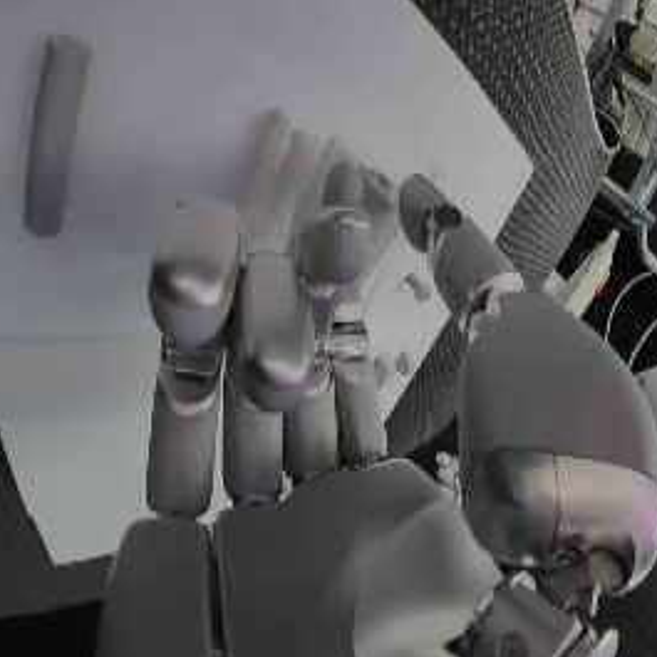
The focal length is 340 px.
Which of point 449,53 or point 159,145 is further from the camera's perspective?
point 449,53

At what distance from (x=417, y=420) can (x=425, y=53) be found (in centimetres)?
51.3

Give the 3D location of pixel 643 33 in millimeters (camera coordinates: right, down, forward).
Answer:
(1083, -810, 603)

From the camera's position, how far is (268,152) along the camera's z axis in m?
0.133

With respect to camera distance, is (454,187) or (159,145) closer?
(159,145)

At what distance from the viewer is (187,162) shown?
0.388 ft

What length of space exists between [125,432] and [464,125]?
10.51 inches

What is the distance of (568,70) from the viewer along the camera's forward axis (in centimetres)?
21.2

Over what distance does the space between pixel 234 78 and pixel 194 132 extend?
2.2 centimetres

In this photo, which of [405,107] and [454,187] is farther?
[454,187]

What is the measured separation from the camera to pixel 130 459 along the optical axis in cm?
20.6

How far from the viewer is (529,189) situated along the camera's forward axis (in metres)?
0.301

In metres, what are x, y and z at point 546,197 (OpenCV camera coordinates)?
(0.274, -0.129, 0.342)

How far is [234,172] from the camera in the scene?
131 millimetres

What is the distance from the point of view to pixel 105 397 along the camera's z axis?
0.542 feet

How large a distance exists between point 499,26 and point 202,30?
0.580ft

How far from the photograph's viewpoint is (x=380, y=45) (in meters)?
0.125
